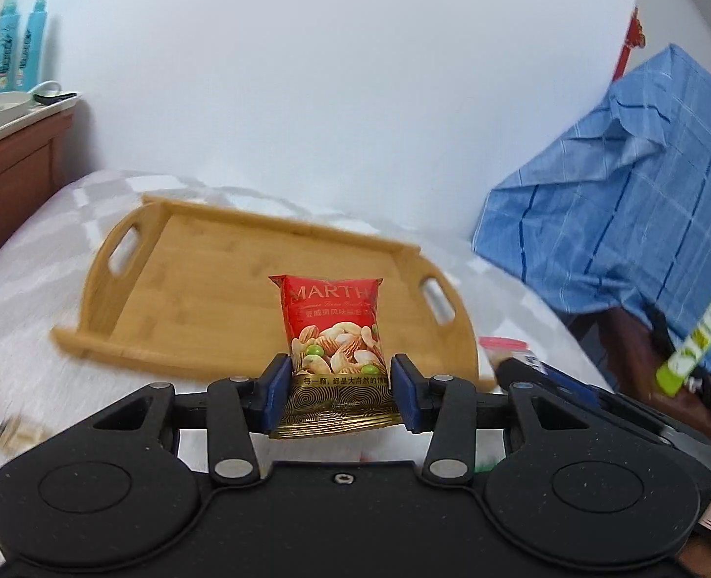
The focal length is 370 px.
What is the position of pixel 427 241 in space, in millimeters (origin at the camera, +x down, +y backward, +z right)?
(-85, -647, 130)

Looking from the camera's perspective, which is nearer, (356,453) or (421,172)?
(356,453)

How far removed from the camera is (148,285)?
0.975ft

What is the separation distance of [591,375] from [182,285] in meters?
0.55

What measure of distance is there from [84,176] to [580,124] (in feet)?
3.33

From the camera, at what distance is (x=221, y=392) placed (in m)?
0.09

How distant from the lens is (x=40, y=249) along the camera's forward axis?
29.9 centimetres

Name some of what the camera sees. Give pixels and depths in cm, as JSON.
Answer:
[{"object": "red nut packet", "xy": [333, 328], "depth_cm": 15.4}]

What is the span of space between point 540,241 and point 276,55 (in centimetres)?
61.8

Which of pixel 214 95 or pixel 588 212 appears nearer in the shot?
pixel 214 95

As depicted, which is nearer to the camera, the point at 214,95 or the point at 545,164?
the point at 214,95

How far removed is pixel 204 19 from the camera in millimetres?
429

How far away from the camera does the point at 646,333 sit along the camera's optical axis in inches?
23.07

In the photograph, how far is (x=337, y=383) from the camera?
0.14m

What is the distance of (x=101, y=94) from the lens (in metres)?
0.45

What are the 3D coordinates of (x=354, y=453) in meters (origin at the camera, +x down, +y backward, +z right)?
(0.119, -0.247, 0.000)

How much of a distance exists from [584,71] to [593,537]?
86.6 cm

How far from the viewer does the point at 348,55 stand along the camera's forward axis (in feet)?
1.70
